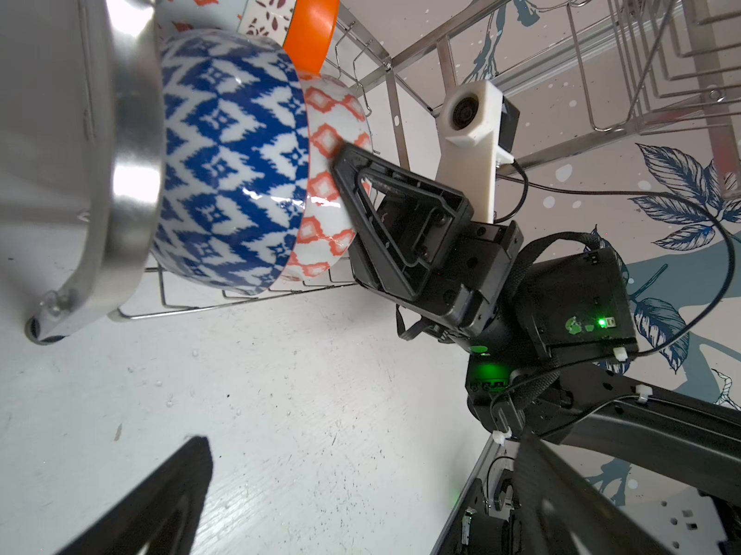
Lateral offset, tool tip to the blue-patterned bowl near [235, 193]?
Answer: Close to 43 mm to the left.
If I want the jaws centered on the blue-patterned bowl vertically in the wrist view, how far up or down do I go?
Answer: Move 61 mm up.
